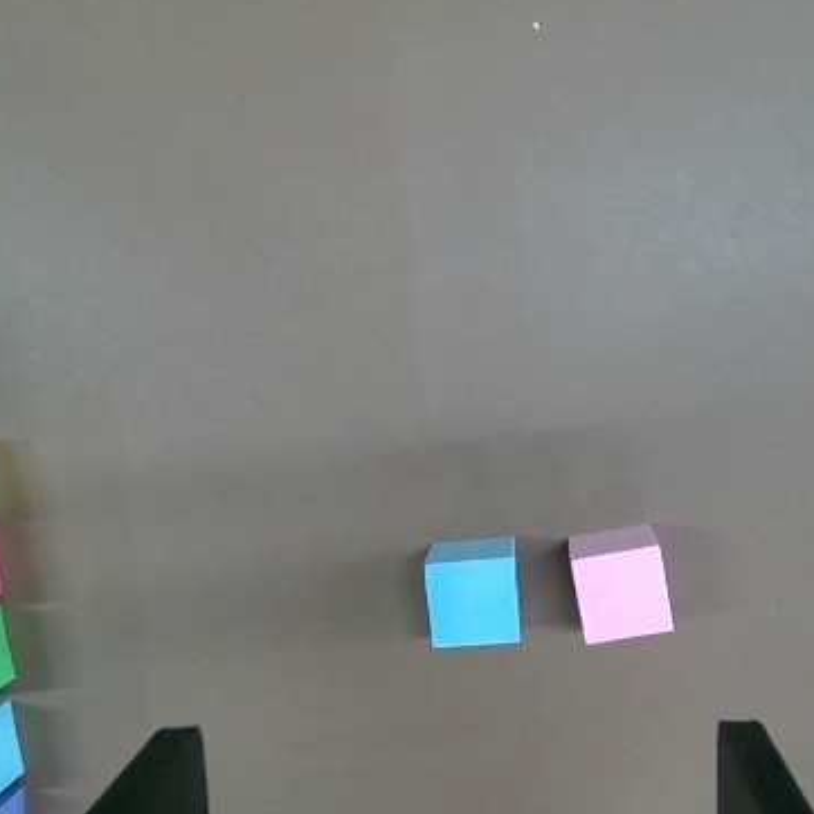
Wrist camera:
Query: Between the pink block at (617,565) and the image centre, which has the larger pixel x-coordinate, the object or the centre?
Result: The object.
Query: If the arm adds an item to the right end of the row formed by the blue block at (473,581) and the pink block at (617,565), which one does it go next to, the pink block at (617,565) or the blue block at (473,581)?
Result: The pink block.
